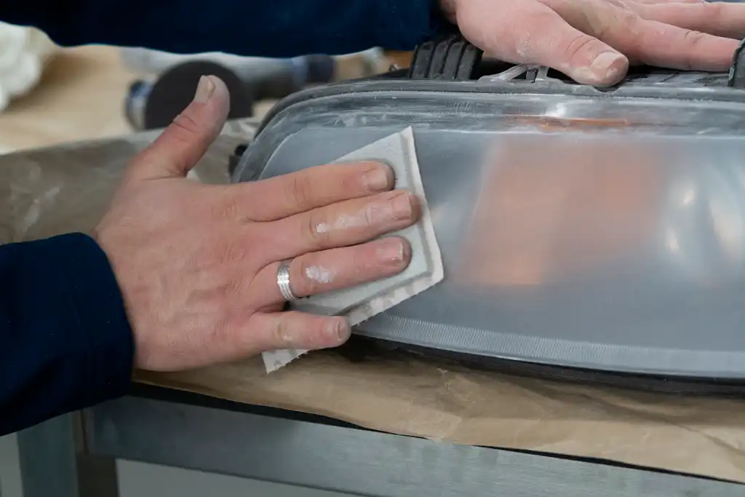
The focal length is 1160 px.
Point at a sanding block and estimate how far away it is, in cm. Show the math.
Position in the image: (390, 286)
Endpoints: (271, 371), (412, 132)
Size in pixels = √((412 − 271)² + (371 − 132)²) = 277 px
Real size ≈ 15.0 cm
Depth = focal length × real size / size in pixels = 1160 × 15.0 / 277 = 62.8 cm
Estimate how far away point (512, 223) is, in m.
0.610
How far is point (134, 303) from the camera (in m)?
0.641
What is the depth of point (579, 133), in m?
0.599
